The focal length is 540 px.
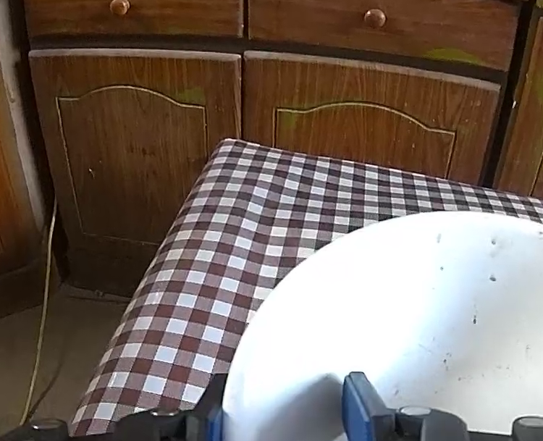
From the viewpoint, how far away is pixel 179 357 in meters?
0.402

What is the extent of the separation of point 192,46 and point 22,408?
0.677m

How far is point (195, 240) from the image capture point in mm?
517

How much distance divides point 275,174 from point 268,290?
187mm

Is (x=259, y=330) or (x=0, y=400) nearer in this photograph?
(x=259, y=330)

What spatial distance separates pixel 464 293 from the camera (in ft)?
0.572

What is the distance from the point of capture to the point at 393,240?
0.169m

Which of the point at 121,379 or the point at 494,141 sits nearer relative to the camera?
the point at 121,379

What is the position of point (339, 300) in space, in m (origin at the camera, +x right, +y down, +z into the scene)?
(0.021, 0.024, 0.161)

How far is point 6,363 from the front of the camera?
3.037 ft

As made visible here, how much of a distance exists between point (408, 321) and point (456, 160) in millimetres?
639

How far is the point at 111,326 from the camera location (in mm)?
1022

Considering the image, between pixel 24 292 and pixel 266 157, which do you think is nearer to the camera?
pixel 266 157

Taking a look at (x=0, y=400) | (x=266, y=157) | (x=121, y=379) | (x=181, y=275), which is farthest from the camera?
(x=0, y=400)

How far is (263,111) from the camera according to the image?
782 mm

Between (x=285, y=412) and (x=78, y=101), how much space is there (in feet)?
2.631

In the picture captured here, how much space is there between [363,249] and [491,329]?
0.185 feet

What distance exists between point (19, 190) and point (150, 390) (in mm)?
677

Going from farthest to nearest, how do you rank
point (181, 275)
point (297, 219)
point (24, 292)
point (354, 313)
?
point (24, 292)
point (297, 219)
point (181, 275)
point (354, 313)

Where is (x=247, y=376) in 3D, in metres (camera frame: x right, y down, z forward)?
(-0.006, 0.038, 0.128)

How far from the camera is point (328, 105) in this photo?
75.6cm

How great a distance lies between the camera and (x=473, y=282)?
0.570 feet

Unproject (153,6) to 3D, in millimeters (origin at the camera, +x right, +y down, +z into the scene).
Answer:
(-170, -308, 721)
